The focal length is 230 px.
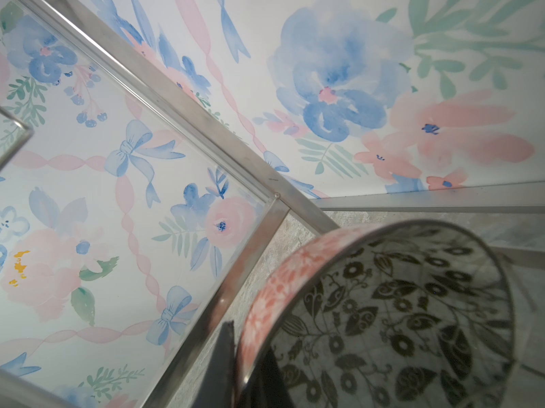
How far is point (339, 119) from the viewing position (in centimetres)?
27.6

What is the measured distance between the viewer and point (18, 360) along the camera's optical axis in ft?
1.404

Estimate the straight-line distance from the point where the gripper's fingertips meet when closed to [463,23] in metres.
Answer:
0.210

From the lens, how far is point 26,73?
0.447 meters

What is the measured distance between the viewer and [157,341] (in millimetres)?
544

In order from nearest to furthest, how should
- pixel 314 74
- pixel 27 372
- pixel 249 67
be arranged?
1. pixel 314 74
2. pixel 249 67
3. pixel 27 372

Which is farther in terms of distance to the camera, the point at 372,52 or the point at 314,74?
the point at 314,74

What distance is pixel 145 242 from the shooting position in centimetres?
53.8

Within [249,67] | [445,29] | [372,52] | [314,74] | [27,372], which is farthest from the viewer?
[27,372]

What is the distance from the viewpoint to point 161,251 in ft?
1.815

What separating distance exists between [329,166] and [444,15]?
215 millimetres

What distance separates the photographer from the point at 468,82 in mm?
180

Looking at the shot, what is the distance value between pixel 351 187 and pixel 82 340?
25.72 inches

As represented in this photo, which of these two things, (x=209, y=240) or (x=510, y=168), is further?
(x=209, y=240)

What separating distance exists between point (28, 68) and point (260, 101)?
562mm

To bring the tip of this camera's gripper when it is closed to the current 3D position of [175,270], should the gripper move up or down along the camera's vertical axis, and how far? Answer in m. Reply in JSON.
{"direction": "down", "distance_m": 0.110}

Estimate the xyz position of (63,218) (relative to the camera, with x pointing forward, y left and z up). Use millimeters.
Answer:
(465, 475, -31)

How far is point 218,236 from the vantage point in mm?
613

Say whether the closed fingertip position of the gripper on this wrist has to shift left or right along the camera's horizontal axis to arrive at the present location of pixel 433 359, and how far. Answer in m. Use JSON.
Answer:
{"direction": "right", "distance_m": 0.090}

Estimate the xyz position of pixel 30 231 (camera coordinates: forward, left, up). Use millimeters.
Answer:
(438, 531, -56)

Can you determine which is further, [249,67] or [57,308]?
[57,308]

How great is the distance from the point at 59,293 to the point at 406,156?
2.270ft

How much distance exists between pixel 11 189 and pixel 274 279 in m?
0.663

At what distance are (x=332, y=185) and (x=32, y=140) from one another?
0.645 m

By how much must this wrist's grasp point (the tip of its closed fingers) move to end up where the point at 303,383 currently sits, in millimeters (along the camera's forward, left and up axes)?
(15, -27, -28)

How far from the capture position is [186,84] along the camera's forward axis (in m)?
0.421

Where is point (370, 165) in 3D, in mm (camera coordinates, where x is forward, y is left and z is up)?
(308, -121, 46)
